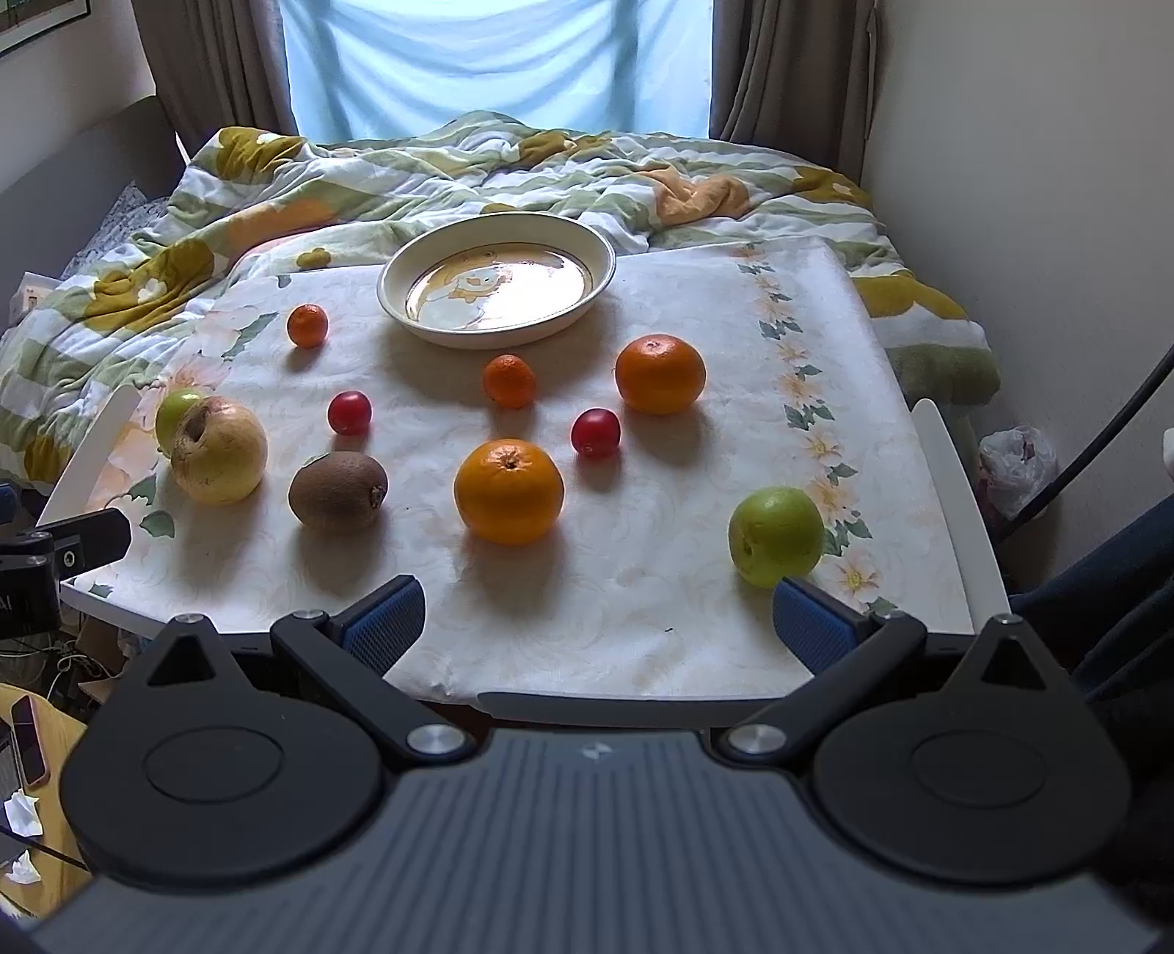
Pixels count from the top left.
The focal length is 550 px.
Q: If the orange at column 507, row 488 is pushed straight away from the green apple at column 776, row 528, which way does the orange at column 507, row 488 slide in the image, right or left?
A: left
Q: If the green apple and the orange at column 507, row 488 were packed into a tray keeping their left-to-right order from the photo, which end would the orange at column 507, row 488 go in, left or right?
A: left
